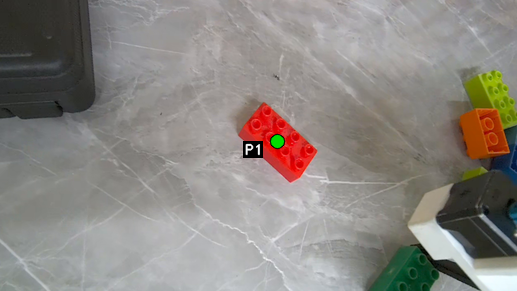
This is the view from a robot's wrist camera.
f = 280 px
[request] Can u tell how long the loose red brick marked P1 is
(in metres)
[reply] I make the loose red brick marked P1 about 0.062 m.
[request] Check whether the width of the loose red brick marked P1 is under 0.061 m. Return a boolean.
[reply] True
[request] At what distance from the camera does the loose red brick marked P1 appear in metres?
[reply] Its depth is about 0.240 m.
